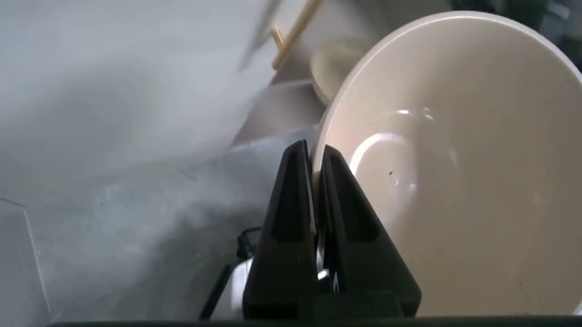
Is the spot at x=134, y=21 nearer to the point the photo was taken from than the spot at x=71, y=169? Yep.
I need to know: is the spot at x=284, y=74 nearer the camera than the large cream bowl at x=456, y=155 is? Nope.
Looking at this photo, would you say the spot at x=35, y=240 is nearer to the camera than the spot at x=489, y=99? Nope.
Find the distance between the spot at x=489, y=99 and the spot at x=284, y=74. It's about 0.401 m.
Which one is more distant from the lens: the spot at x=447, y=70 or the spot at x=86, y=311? The spot at x=86, y=311 is more distant.
